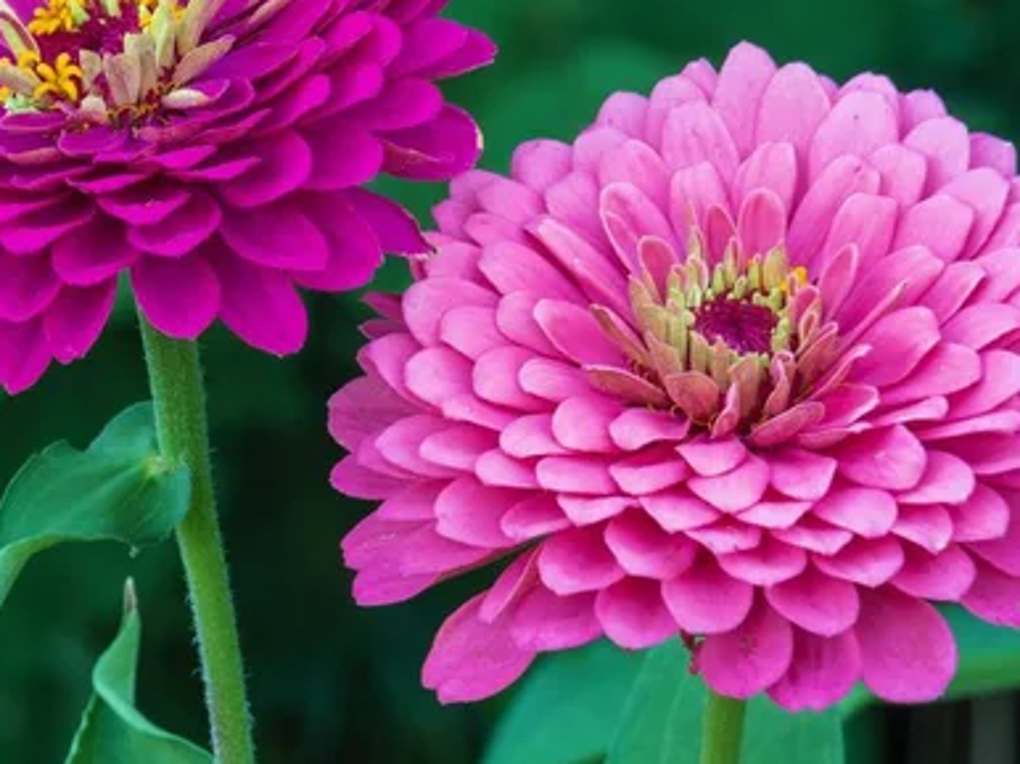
Query: what is distance of the spot at pixel x=114, y=239 to the camera
Use cm. No need to be exact. Number only.
Result: 35
Query: Which object, the flower center at x=117, y=27 or the magenta petal at x=905, y=649, has more distance to the camera?
Result: flower center
Query: Is the spot at pixel x=471, y=672 nearer than 70 centimetres to the camera or not? (yes/no)
Result: Yes.
Query: The spot at pixel x=728, y=144 is how far from the camera in cm? No need to be exact. Number only.
Result: 37
Query: What's the depth to the spot at pixel x=376, y=411 in cm? No need to be exact. Number only.
Result: 36
Query: dist the flower center at x=117, y=27 to the magenta petal at x=905, y=649 in cm? No need to be exact. Number only.
Result: 12
Query: Judging from the image, how far is the spot at pixel x=376, y=411 from the spot at pixel x=471, y=672 in cm? No need to be exact. Number only.
Result: 3
